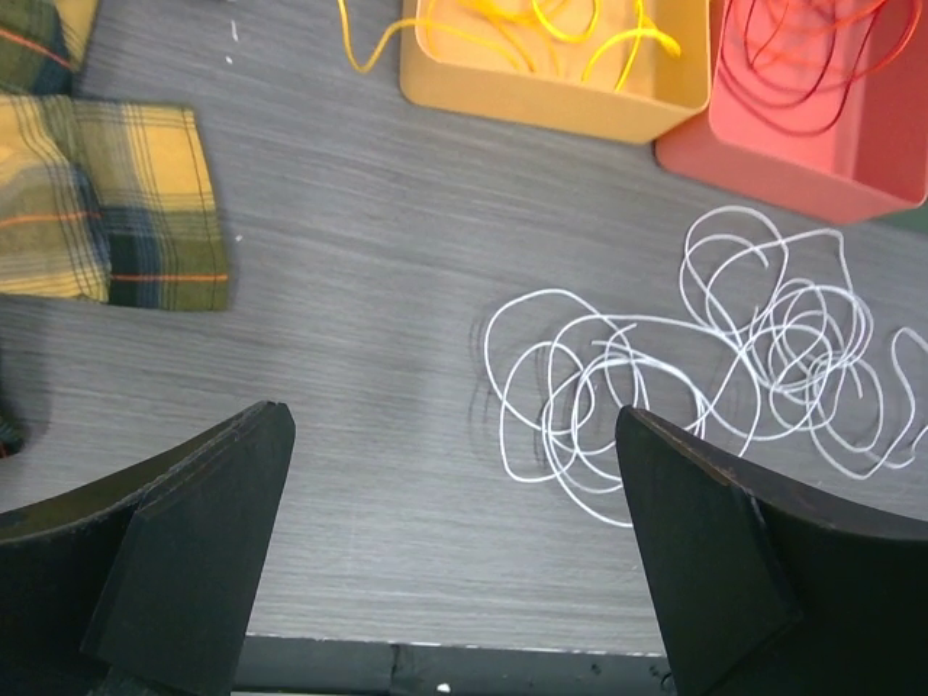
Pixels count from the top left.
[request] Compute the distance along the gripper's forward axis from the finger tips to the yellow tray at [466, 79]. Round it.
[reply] 23 centimeters along the approach axis.
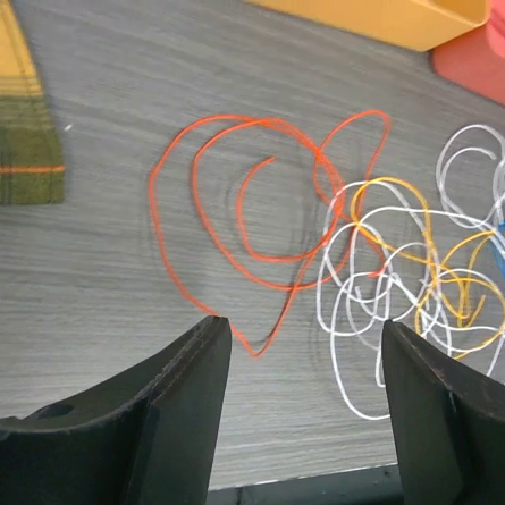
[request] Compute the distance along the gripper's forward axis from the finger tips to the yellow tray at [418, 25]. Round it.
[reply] 25 centimeters along the approach axis.
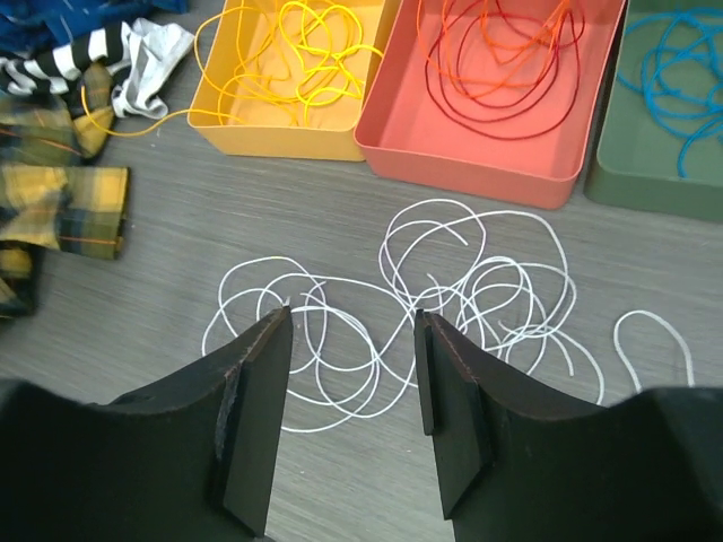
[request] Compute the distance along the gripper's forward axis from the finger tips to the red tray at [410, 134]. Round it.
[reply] 29 centimeters along the approach axis.
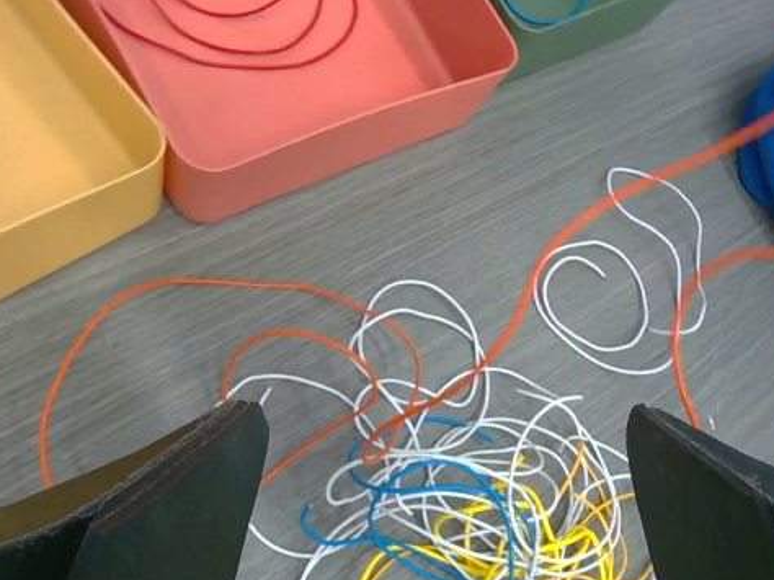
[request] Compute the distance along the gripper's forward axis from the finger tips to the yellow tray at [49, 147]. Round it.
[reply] 17 centimeters along the approach axis.
